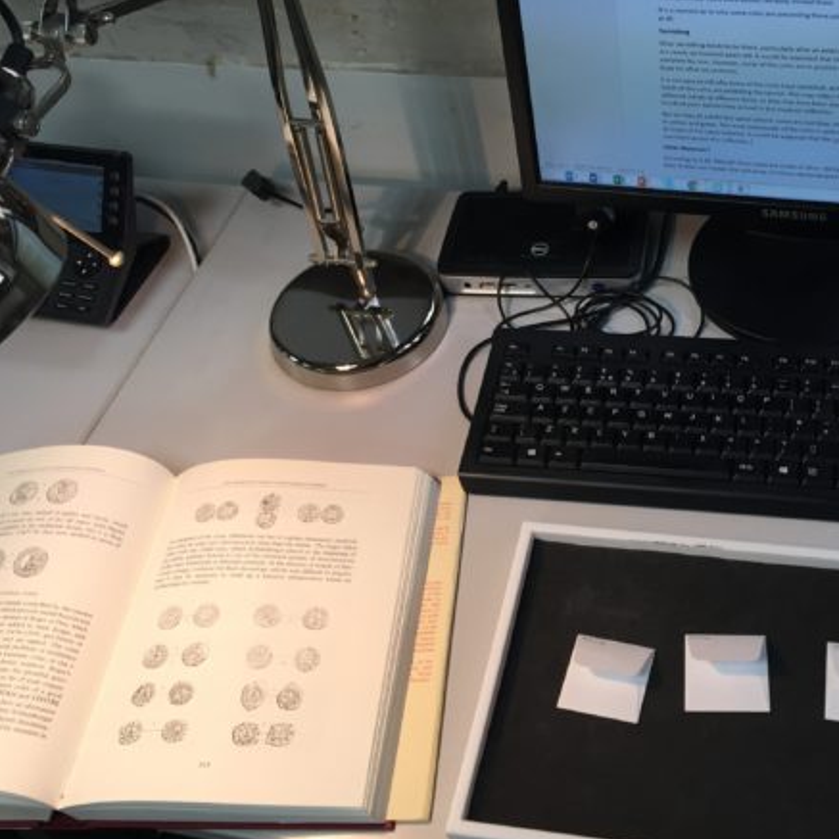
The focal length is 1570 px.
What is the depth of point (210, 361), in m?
1.22
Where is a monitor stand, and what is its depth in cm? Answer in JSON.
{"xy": [803, 279], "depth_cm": 119.6}
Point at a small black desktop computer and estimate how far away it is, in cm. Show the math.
Position in the image: (542, 246)
Edge pixels: (442, 244), (657, 246)
Span in pixels = √((657 − 442)² + (246 − 244)²) = 215 px
Physical span ≈ 17.1 cm
Depth = focal length × physical span ÷ span in pixels = 1570 × 17.1 ÷ 215 = 124.9 cm
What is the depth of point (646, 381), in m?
1.11
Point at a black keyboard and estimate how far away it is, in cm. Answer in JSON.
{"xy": [807, 432], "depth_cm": 107.5}
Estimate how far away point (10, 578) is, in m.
1.05
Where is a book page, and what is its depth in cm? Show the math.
Position in the image: (260, 642)
Edge pixels: (141, 815), (375, 469)
Span in pixels = √((375 − 141)² + (815 − 469)²) = 418 px
Physical span ≈ 26.8 cm
Depth = focal length × physical span ÷ span in pixels = 1570 × 26.8 ÷ 418 = 100.7 cm
